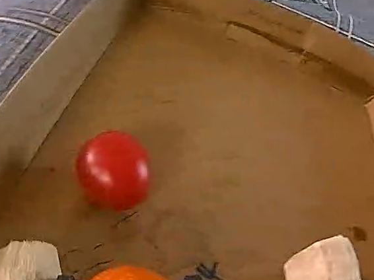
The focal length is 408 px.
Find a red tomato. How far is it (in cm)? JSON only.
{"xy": [112, 169], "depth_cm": 15.1}
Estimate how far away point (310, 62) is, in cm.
26.4
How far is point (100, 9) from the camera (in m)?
0.211
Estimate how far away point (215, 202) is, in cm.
17.9
